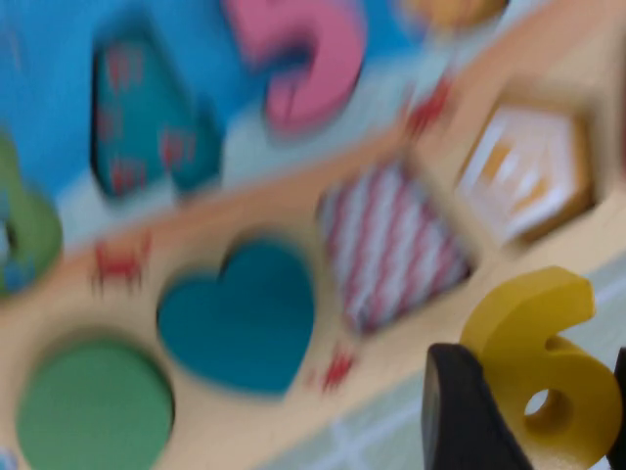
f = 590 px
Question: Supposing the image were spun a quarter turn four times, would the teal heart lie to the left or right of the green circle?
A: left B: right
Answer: B

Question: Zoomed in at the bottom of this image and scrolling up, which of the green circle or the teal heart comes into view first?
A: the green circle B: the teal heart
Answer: A

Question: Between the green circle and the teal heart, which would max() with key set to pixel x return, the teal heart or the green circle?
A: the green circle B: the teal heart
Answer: B

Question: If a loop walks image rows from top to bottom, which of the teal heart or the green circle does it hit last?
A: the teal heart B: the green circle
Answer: B

